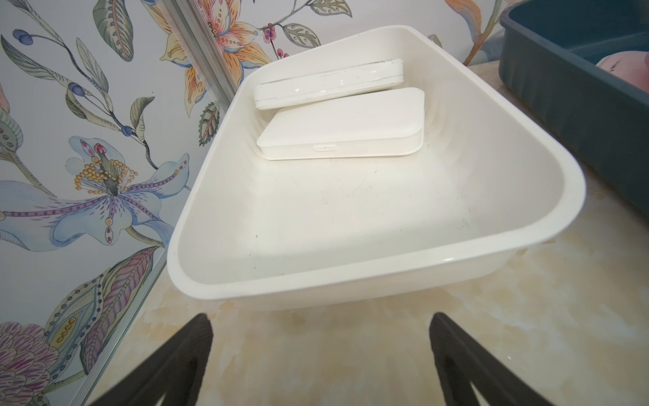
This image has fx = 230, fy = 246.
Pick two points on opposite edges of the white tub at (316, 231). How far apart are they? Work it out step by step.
True size ≈ 24.1 cm
Edge pixels: (185, 205), (540, 128)
Apparent size = √((540 - 185)² + (205 - 128)²) = 363 px
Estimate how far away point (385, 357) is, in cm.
14.4
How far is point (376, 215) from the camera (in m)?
0.209
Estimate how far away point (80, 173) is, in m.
0.249
